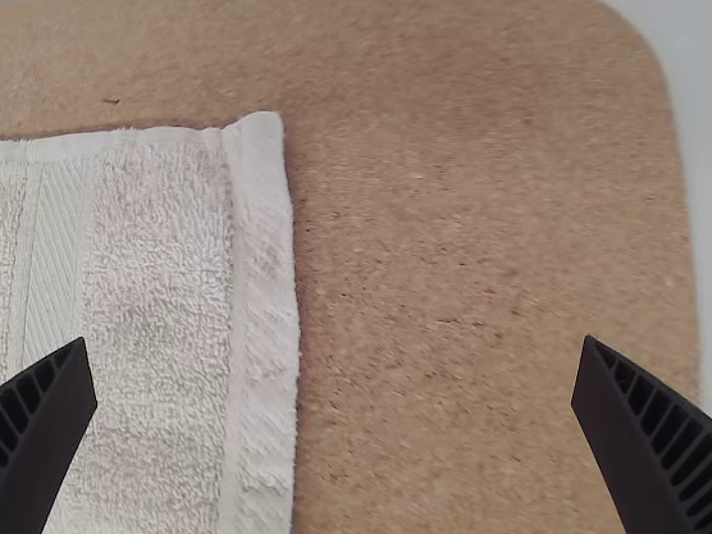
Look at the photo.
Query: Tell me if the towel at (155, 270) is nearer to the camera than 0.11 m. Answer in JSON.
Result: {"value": false}
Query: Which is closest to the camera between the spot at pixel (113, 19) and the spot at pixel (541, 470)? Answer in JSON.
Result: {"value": "spot at pixel (541, 470)"}
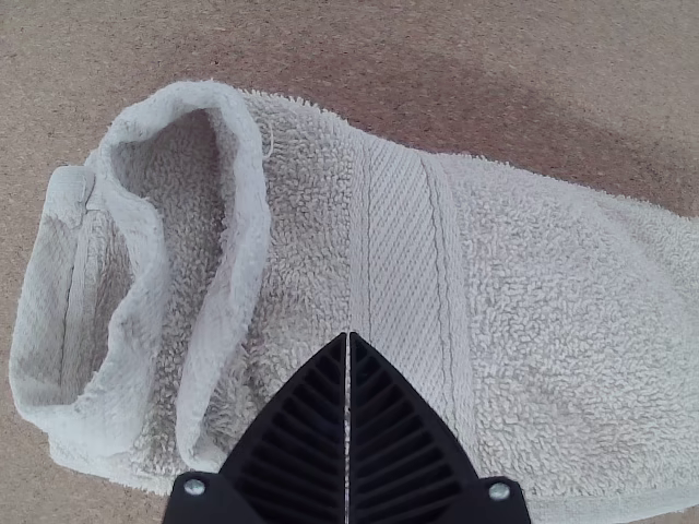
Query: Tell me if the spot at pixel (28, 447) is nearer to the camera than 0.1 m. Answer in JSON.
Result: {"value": false}
